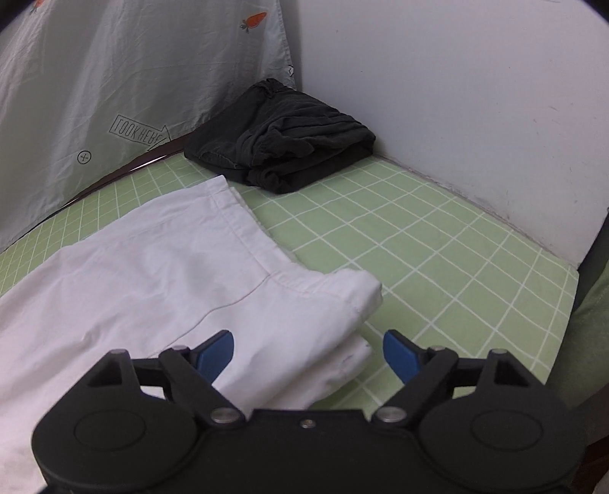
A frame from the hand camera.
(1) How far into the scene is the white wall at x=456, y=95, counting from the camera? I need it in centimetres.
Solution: Around 27.6 cm
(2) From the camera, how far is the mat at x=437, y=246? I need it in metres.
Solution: Around 0.270 m
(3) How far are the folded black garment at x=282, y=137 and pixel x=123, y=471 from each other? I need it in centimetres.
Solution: Around 33.6 cm
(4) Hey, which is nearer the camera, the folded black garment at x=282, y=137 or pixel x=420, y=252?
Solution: Pixel x=420, y=252
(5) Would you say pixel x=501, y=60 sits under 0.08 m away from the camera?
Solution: No
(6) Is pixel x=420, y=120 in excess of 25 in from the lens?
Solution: No
